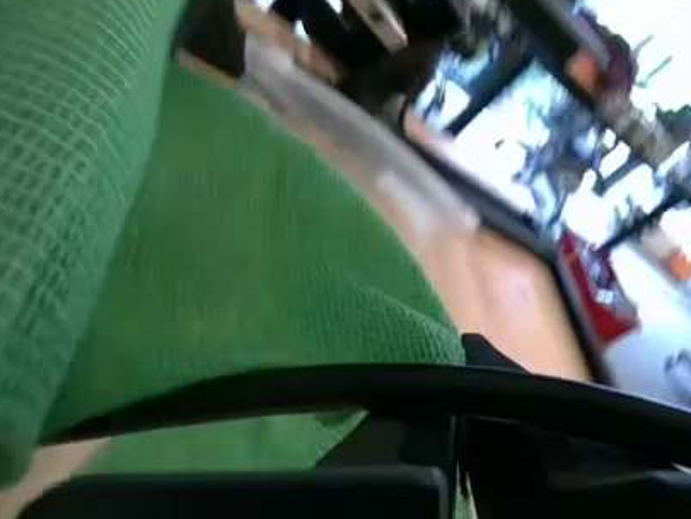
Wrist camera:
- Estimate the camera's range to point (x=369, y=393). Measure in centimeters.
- 8.1 cm
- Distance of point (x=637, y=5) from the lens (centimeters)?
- 338.1 cm
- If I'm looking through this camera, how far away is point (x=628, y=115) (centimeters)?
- 215.5 cm
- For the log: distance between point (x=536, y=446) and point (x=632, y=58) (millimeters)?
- 2628 mm
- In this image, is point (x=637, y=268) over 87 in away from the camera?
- yes
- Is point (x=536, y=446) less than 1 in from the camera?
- no
